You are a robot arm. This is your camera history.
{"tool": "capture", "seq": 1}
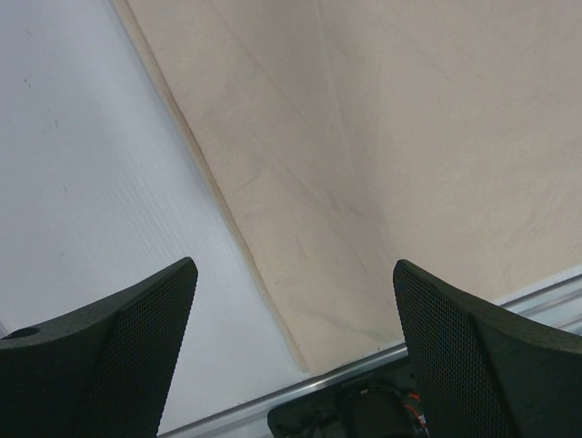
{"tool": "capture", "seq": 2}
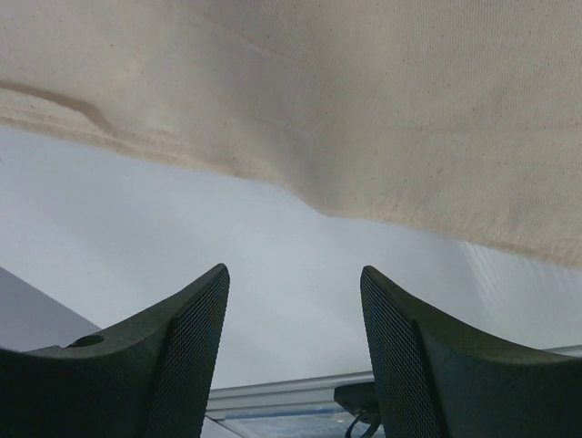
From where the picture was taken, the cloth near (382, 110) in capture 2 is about fourteen centimetres away.
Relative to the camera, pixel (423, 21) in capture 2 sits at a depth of twelve centimetres.
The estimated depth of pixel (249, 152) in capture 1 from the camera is twenty-seven centimetres.
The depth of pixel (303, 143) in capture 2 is sixteen centimetres.
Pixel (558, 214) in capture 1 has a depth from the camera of thirty-two centimetres.
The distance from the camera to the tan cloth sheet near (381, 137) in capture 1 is twenty-eight centimetres.
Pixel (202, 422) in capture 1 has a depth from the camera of thirty-four centimetres.
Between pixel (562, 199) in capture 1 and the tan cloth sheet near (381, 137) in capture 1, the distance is eighteen centimetres.
